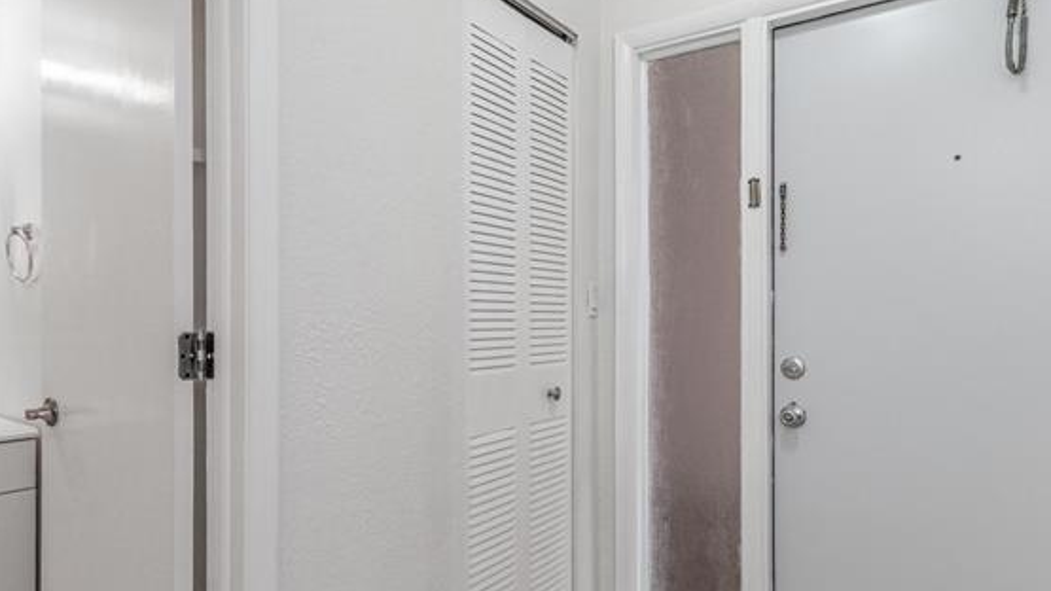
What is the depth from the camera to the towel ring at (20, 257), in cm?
193.3
